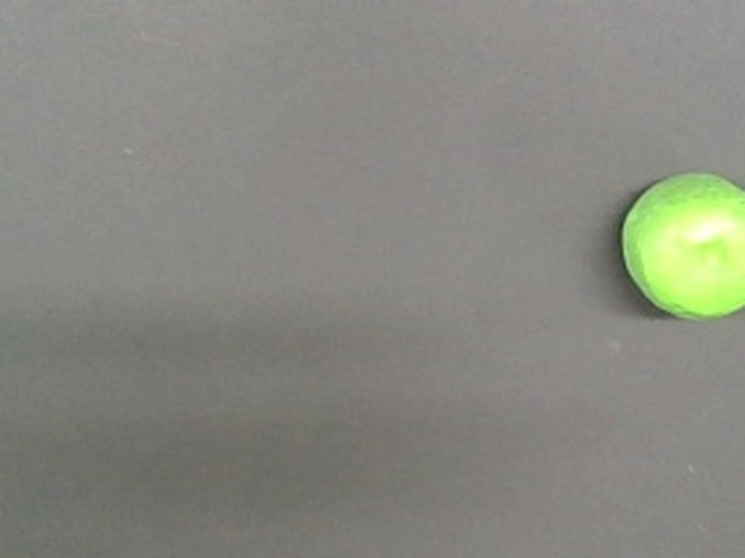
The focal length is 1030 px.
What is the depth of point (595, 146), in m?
0.56
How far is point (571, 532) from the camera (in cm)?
60.7
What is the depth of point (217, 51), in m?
0.56
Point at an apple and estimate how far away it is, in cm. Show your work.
Position in the image: (696, 247)
Endpoints: (673, 175), (720, 315)
Span in pixels = sqrt((720 - 673)^2 + (315 - 175)^2) = 148 px
Actual span ≈ 7.6 cm
Depth = focal length * actual span / span in pixels = 1030 * 7.6 / 148 = 52.9 cm
